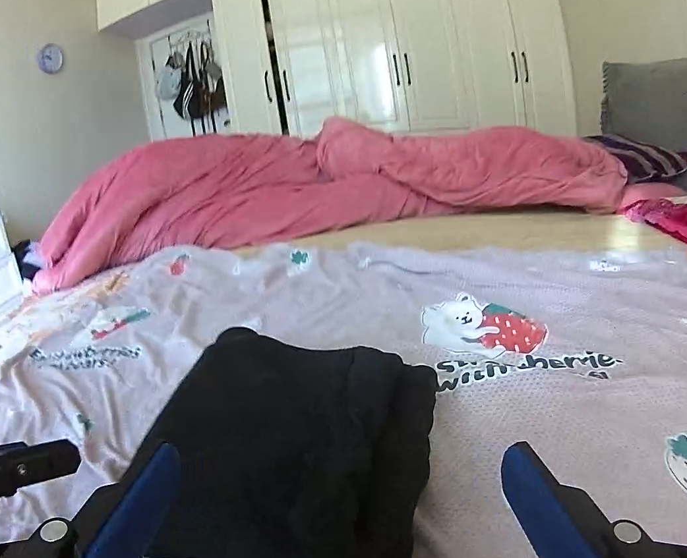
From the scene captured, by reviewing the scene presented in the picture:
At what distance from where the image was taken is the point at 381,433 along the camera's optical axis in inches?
9.66

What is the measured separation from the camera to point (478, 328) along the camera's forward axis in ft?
1.468

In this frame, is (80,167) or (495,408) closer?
(495,408)

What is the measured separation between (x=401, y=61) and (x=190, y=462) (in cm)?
268.8

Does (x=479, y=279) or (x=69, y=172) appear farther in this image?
(x=69, y=172)

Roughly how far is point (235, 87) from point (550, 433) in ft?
9.043

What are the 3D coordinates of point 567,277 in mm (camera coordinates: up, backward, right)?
(11, -538, 333)

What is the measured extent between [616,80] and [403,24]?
1.389 meters

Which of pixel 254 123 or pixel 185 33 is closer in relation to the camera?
pixel 254 123

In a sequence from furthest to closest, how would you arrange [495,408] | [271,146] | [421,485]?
1. [271,146]
2. [495,408]
3. [421,485]

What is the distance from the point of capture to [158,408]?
385mm

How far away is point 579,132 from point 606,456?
9.395ft

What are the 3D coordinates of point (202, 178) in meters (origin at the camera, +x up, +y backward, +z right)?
(0.298, -1.095, -0.401)

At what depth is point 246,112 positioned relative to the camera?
2.509 meters

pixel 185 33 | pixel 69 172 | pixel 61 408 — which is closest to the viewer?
pixel 61 408

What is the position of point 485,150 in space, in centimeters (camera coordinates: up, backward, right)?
(37.7, -107.1, 40.2)

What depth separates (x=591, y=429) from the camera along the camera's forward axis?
0.852 feet

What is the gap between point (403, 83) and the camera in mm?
2425

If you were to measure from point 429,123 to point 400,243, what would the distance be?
6.401 ft

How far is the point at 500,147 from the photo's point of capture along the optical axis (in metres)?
1.054

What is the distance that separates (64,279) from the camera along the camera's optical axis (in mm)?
943

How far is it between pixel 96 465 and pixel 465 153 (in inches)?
43.75

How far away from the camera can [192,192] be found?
107.8 centimetres
